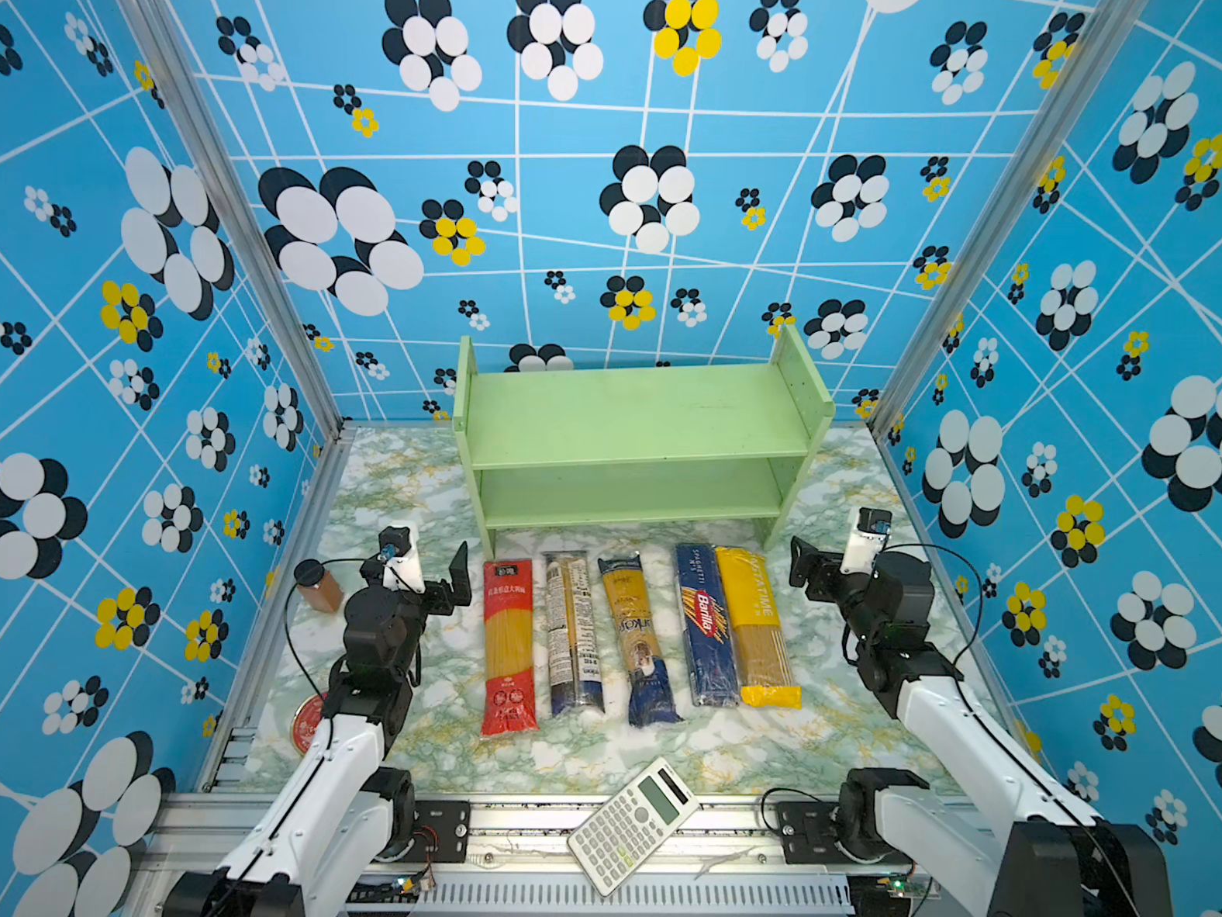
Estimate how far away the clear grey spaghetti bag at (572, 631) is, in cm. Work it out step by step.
Opposite edges: (565, 552), (578, 710)
Real size ≈ 25.8 cm
Size in pixels = √((578 − 565)² + (710 − 552)²) = 159 px
Focal length ≈ 570 px
Distance from the camera = focal length × real size ÷ size in pixels = 570 × 25.8 ÷ 159 = 92.5 cm
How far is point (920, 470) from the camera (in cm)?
111.7
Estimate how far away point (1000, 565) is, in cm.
92.8
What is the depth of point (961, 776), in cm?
51.0
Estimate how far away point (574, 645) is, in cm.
88.3
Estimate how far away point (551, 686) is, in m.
0.862
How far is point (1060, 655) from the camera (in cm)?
80.6
